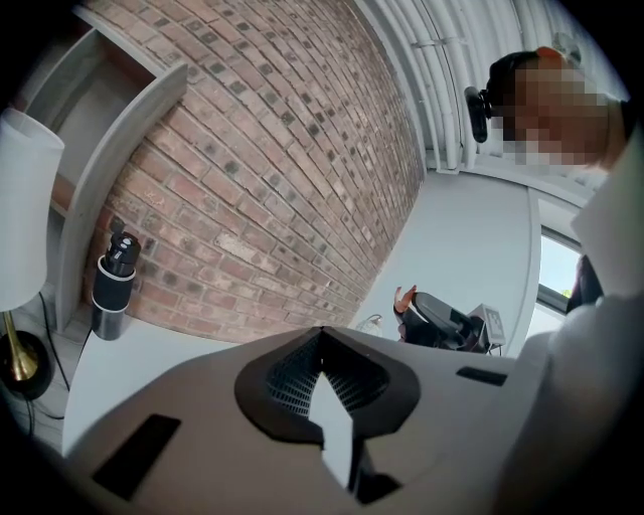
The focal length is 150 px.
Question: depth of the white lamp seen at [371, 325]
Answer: 25.2 inches.

